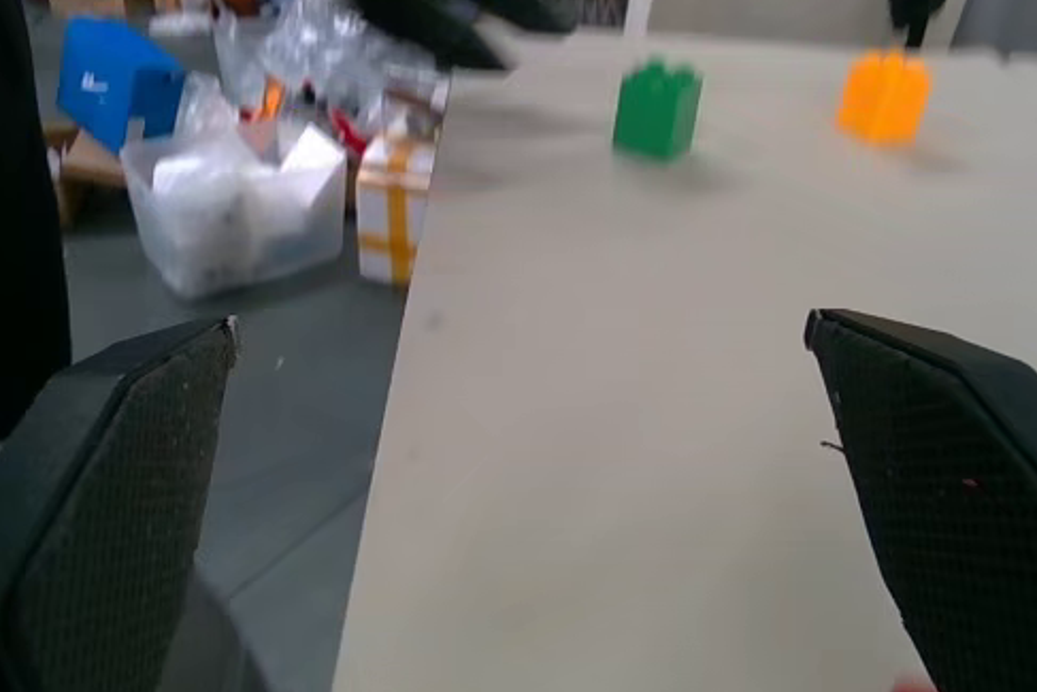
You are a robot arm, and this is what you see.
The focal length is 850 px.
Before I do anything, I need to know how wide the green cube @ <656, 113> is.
approximately 3.8 cm

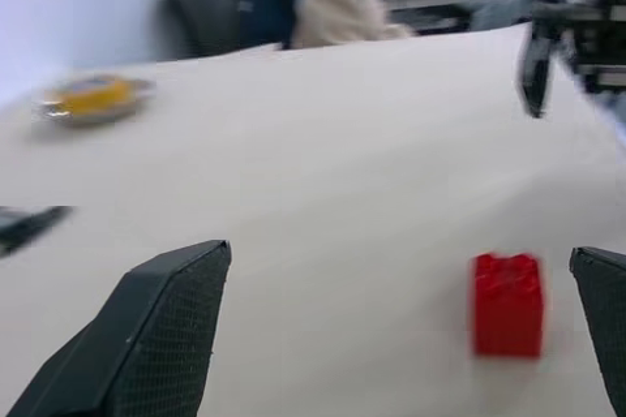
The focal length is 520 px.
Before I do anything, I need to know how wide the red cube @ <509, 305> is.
approximately 3.0 cm

